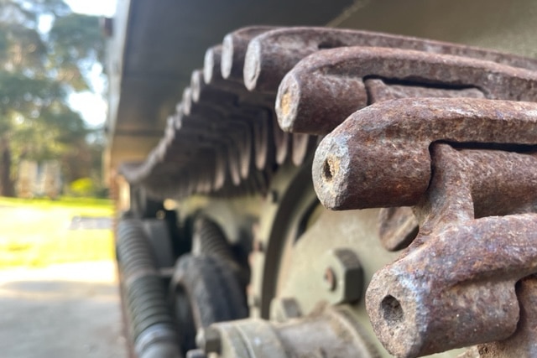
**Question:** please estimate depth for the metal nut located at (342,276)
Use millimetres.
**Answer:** Approx. 685 mm

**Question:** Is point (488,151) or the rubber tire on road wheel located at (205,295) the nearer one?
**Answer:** Point (488,151)

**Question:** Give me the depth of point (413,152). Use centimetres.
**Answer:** Approx. 46.2 cm

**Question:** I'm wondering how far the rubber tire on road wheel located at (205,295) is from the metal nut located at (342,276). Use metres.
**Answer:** Approx. 0.359 m

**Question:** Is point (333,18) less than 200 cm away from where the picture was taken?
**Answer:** Yes

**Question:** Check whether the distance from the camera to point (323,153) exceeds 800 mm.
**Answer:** No

